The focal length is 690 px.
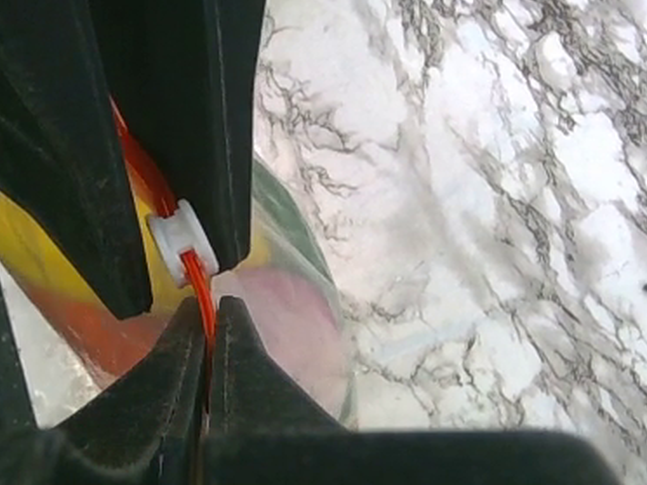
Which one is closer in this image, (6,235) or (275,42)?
(6,235)

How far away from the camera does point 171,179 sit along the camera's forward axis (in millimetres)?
130

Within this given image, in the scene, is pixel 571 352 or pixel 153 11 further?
pixel 571 352

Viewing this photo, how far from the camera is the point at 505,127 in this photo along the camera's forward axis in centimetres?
42.9

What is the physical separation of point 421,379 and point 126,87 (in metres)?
0.297

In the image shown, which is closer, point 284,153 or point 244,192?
point 244,192

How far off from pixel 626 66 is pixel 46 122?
42.7cm

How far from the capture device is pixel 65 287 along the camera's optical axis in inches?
10.13

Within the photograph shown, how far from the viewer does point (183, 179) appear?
0.421 feet

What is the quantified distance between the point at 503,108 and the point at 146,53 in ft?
1.146

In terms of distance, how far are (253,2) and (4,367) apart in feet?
1.099

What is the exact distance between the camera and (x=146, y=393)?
8.9cm

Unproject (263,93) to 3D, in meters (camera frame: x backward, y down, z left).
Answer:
(-0.425, -0.094, 0.038)

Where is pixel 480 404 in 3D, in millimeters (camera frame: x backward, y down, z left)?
(-386, 88, -85)

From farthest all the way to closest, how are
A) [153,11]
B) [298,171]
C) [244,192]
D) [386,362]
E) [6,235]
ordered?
[298,171]
[386,362]
[6,235]
[244,192]
[153,11]

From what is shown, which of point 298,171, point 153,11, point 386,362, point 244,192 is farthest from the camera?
point 298,171

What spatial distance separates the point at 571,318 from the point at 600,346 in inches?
0.83

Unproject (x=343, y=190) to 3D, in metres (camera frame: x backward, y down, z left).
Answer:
(-0.412, -0.031, -0.011)

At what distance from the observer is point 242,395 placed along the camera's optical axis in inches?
3.52

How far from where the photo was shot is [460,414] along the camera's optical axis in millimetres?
384

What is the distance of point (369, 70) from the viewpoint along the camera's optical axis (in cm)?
43.4

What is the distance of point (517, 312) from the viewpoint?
400 mm

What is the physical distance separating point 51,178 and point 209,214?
30mm
